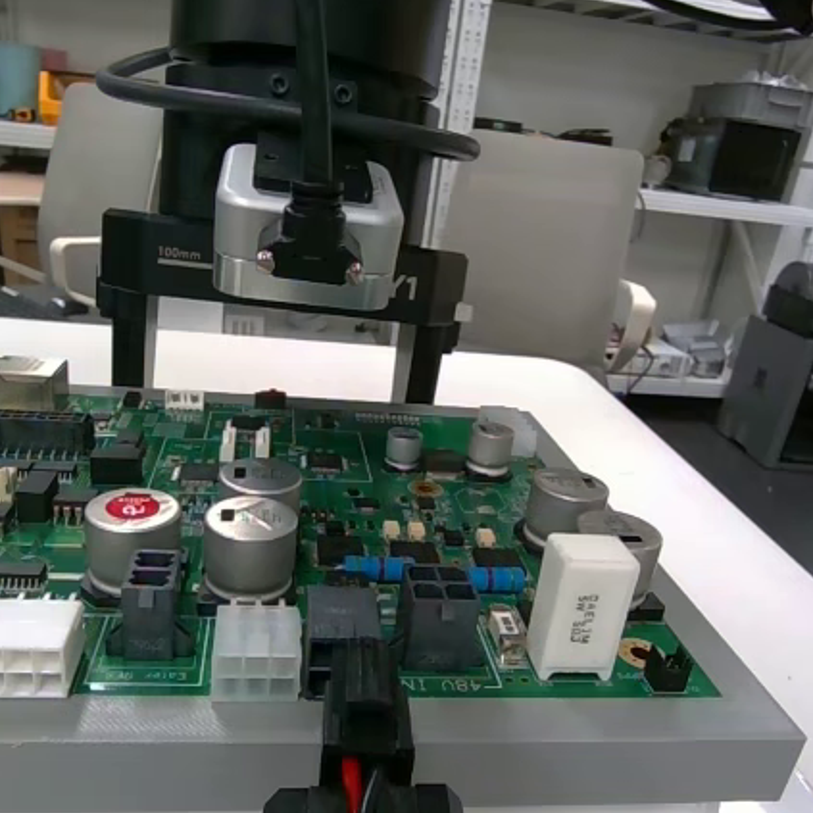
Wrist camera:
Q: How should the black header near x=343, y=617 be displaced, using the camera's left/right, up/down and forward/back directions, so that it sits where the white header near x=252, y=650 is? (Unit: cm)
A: Left: 1.4 centimetres; down: 0.4 centimetres; back: 0.9 centimetres
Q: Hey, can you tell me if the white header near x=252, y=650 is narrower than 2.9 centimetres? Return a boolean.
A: True
